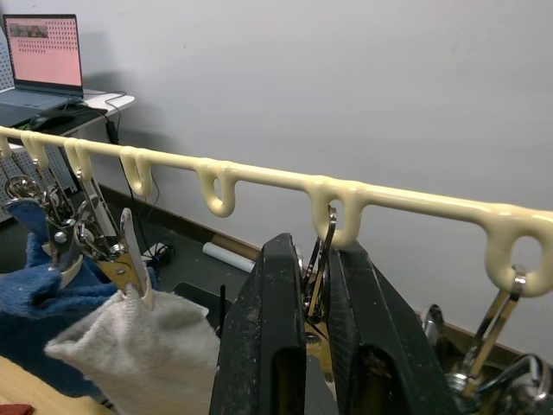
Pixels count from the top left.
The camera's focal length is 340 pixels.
What is the distance between the camera and the surface at <285, 269>, in cm?
7.8 cm
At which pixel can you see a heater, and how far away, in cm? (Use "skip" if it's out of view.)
skip
what depth is the surface at <282, 303> at
(in cm)
6.7 cm
